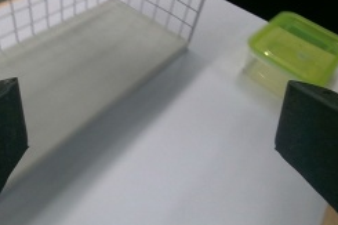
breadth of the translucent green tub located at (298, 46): 11.1 centimeters
